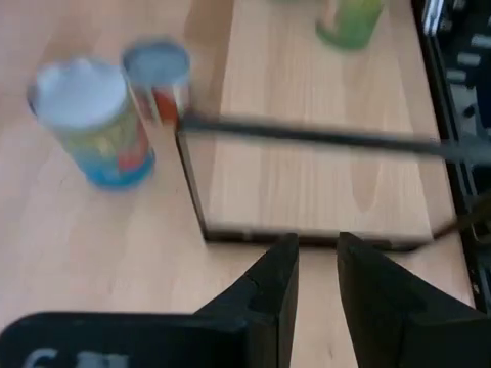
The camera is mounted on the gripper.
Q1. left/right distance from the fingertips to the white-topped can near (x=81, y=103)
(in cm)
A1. Close to 16.1 centimeters left.

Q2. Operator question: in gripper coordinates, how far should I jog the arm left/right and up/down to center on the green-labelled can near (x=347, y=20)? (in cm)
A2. It's 5.4 centimeters right and 10.2 centimeters up in the gripper's frame.

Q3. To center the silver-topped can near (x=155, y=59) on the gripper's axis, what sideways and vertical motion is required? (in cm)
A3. To line the gripper up with the silver-topped can near (x=155, y=59) in its own frame, it should move 13.8 centimeters left and 6.3 centimeters up.

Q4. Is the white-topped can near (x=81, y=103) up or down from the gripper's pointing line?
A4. In gripper coordinates, pointing straight at the white-topped can near (x=81, y=103) requires the gripper to move up.

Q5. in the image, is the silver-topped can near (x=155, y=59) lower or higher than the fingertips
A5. In the image, the silver-topped can near (x=155, y=59) appears higher than the fingertips.

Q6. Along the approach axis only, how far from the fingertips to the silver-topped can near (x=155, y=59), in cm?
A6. 25.0 centimeters or so.

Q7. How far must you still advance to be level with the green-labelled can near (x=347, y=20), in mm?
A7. I'd say 292 millimeters.

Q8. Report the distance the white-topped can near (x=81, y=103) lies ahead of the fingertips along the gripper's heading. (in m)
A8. 0.151 meters.

